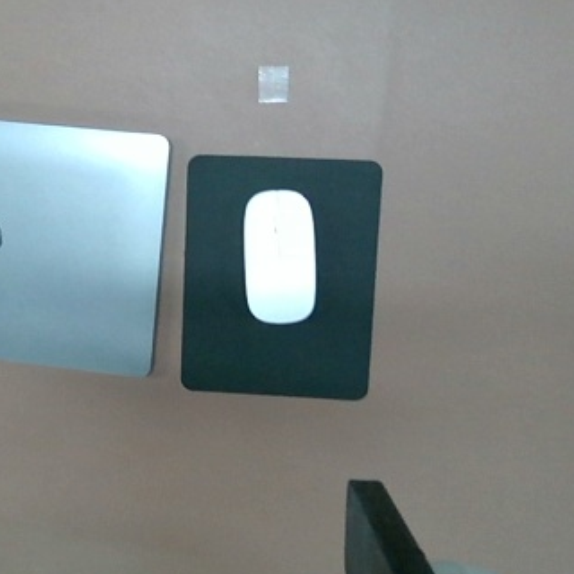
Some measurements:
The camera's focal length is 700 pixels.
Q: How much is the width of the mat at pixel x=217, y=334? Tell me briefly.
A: Close to 16.3 cm.
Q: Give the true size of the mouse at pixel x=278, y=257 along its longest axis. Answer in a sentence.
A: It comes to about 11.4 cm.
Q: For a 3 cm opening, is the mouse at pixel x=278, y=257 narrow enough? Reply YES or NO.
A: NO
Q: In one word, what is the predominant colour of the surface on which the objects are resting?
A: Brown
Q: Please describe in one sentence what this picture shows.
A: The picture shows a white computer mouse on a dark rectangular mat, beside a partly visible silver device with rounded corners, with a small shiny square patch above the mat and a dark object at the lower edge.
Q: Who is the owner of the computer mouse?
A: The photo cannot tell.
